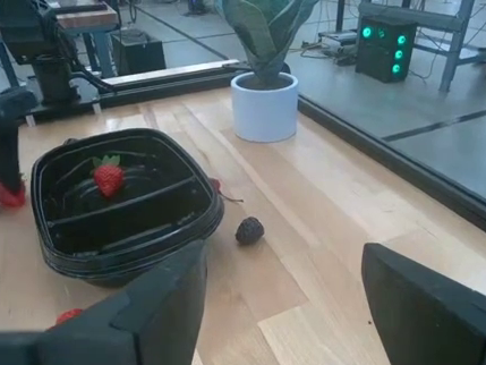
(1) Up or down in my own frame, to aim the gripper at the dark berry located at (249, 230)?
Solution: down
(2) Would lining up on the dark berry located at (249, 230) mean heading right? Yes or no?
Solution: No
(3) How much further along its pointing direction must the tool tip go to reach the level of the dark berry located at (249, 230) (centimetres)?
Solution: 22.0
